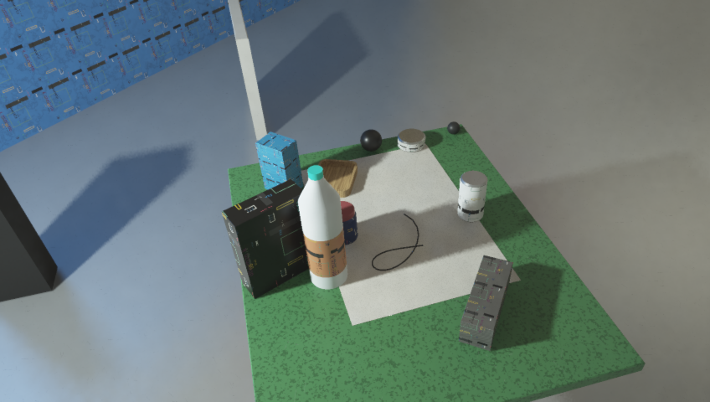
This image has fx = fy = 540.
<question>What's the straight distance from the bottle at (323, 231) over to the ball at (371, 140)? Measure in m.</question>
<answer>0.55m</answer>
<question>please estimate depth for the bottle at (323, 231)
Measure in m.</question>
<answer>1.13m</answer>
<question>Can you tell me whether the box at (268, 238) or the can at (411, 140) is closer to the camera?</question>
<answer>The box</answer>
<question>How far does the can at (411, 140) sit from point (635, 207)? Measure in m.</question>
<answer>1.32m</answer>
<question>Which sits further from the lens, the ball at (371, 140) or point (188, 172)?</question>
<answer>Point (188, 172)</answer>
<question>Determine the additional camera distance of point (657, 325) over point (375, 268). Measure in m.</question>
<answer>0.62m</answer>
